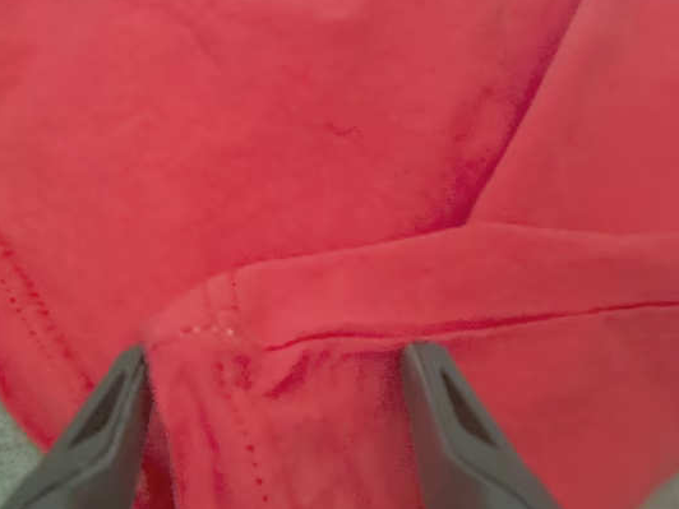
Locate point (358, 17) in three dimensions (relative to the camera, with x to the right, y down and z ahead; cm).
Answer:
(0.5, -6.5, 18.2)

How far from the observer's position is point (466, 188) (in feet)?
0.551

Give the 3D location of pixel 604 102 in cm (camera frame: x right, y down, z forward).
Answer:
(8.0, -4.5, 20.5)

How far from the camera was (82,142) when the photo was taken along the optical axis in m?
0.144

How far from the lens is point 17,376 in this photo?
0.110 meters

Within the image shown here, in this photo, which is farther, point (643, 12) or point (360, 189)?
point (643, 12)

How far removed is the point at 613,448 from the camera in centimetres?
13.3

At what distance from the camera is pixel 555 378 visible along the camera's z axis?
134 millimetres

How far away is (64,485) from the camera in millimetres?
72

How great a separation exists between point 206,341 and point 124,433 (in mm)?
23

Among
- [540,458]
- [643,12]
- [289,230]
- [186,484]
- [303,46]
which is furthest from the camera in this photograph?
[643,12]

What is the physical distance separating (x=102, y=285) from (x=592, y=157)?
0.142 m

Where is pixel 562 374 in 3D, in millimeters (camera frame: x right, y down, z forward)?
(48, 26, 135)

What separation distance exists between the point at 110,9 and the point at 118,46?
0.014 metres

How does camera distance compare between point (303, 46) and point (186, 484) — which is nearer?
point (186, 484)

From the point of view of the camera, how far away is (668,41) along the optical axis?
241 millimetres

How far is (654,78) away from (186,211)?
168 mm

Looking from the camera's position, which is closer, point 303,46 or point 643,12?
point 303,46

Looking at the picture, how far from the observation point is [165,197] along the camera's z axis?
139mm

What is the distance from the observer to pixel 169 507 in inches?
3.88

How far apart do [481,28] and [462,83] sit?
0.025 m

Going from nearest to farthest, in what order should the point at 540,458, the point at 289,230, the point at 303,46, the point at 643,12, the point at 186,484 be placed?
the point at 186,484 → the point at 540,458 → the point at 289,230 → the point at 303,46 → the point at 643,12

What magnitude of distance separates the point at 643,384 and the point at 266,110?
0.110 metres
